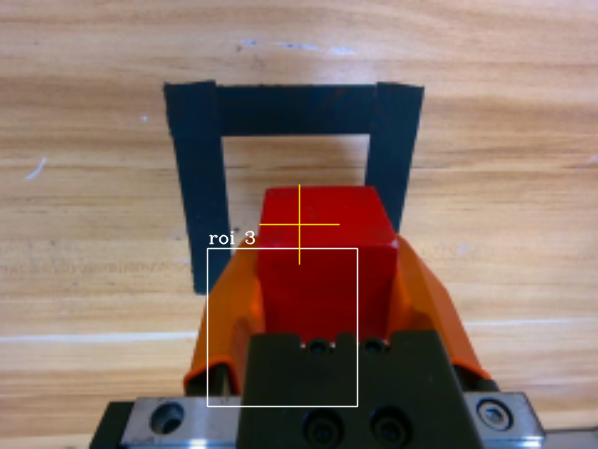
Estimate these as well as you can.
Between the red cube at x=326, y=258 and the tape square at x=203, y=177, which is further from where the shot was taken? The tape square.
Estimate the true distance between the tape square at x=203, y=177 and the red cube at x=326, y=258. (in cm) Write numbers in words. Eight centimetres.
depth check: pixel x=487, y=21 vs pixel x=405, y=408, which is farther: Pixel x=487, y=21.
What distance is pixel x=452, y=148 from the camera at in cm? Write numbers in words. Sixteen centimetres.
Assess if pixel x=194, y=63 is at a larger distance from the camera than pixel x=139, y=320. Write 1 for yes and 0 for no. 0
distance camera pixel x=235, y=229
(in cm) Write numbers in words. Seventeen centimetres.
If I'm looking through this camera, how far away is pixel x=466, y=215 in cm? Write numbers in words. Eighteen centimetres.
